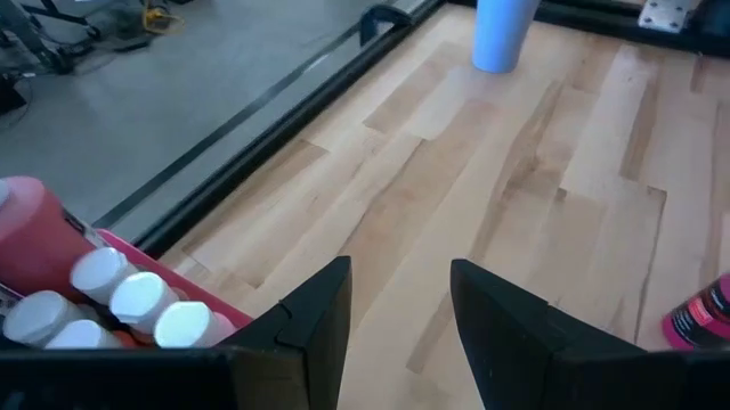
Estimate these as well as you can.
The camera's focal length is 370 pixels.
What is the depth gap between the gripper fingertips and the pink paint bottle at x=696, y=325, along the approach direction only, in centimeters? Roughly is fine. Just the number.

10

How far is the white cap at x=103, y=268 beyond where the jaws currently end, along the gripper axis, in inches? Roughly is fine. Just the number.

3

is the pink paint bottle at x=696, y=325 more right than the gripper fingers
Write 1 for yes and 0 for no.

1

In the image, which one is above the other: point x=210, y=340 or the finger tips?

the finger tips

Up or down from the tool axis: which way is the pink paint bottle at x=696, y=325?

down

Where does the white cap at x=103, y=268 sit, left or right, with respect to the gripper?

left

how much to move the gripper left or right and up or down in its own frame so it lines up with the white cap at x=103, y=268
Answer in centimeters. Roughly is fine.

left 16 / down 5

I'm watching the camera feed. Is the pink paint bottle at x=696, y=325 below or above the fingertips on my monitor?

below

